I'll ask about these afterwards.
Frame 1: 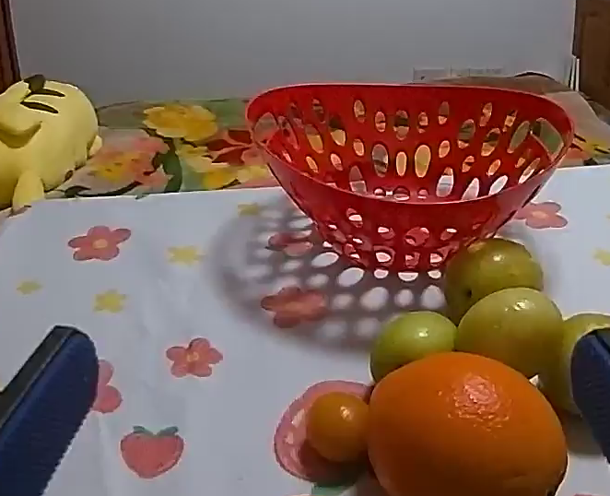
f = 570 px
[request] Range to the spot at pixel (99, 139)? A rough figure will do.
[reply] 1257 millimeters.
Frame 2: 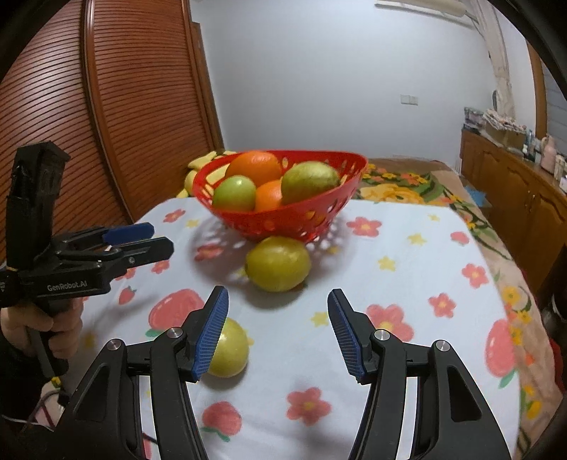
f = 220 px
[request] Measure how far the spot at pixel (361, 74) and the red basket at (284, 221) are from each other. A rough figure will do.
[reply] 2013 millimeters.
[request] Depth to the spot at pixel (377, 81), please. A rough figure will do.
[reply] 1442 millimeters.
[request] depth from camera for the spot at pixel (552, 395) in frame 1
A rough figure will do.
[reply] 277 millimeters.
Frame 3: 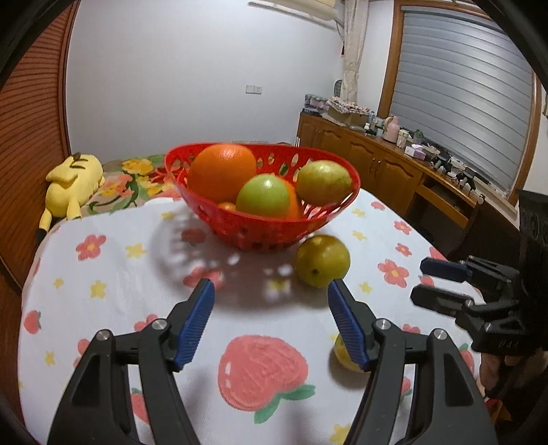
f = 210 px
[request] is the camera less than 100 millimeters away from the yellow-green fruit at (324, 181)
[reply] No.
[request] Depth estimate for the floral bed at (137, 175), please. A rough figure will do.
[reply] 943 millimeters.
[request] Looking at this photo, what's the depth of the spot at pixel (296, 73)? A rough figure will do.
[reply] 1797 millimeters.
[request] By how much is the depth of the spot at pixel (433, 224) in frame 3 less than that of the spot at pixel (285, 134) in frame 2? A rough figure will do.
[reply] 719 millimeters.
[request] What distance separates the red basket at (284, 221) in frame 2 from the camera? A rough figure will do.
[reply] 219 millimeters.
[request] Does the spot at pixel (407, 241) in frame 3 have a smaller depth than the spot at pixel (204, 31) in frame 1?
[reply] Yes.
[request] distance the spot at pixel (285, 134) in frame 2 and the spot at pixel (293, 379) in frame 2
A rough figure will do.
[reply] 2201 millimeters.
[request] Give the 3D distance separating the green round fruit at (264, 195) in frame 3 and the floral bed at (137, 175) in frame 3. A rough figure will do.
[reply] 1081 millimeters.
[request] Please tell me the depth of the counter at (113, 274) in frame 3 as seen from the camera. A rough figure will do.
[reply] 192 millimeters.
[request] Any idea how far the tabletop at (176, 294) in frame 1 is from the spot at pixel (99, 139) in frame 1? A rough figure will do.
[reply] 988 millimeters.
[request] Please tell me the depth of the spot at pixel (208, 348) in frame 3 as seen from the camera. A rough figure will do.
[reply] 158 millimeters.
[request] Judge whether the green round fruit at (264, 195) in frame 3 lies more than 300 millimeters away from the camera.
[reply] No.
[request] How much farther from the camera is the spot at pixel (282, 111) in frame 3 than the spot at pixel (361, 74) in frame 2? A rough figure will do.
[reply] 595 millimeters.
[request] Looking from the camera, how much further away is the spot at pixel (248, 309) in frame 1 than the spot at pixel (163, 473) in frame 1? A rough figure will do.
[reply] 113 millimeters.
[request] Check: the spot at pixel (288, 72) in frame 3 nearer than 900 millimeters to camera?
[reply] No.
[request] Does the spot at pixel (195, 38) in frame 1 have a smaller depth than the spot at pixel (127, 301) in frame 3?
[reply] No.
